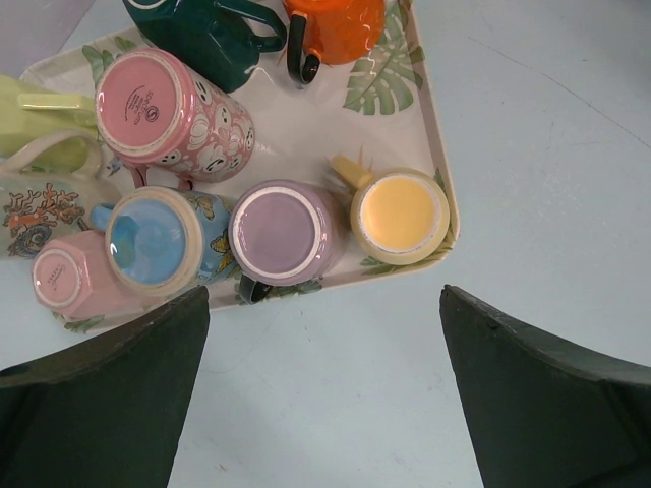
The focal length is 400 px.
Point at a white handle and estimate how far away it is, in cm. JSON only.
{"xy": [23, 158], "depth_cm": 34.5}
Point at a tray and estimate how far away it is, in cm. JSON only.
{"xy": [367, 111], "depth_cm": 37.4}
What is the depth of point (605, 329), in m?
0.339
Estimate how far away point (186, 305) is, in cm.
12.6
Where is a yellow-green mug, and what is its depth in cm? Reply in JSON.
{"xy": [401, 208], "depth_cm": 27.1}
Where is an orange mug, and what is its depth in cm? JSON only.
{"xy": [336, 31], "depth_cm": 32.6}
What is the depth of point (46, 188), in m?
0.350
